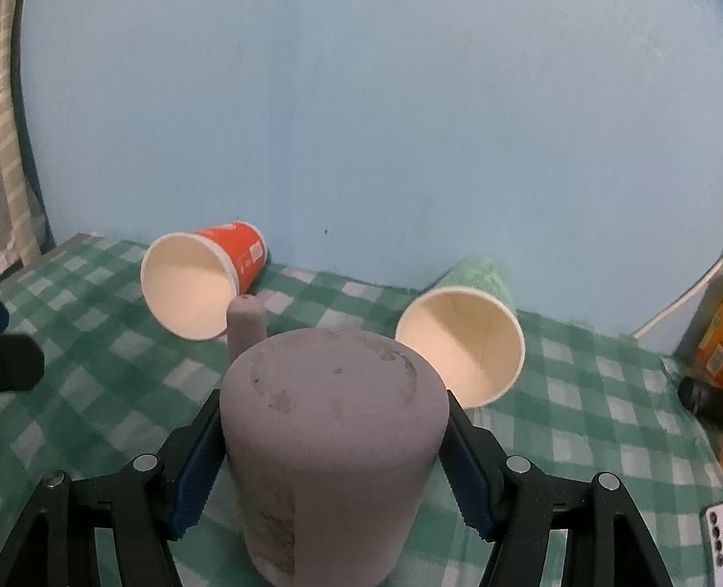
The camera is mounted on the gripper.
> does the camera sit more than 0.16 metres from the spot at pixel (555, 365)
yes
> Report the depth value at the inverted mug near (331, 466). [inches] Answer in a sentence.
In this image, the depth of the inverted mug near (331, 466) is roughly 2.7 inches.
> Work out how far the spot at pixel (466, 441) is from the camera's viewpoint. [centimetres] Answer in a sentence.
Looking through the camera, the spot at pixel (466, 441) is about 8.5 centimetres away.
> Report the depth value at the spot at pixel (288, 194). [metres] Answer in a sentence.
From the viewpoint of this photo, the spot at pixel (288, 194) is 0.329 metres away.
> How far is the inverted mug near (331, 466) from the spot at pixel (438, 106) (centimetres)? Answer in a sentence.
From the inverted mug near (331, 466) to the spot at pixel (438, 106) it is 28.8 centimetres.
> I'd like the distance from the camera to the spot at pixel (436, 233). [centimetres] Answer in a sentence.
The range from the camera to the spot at pixel (436, 233) is 32.0 centimetres.
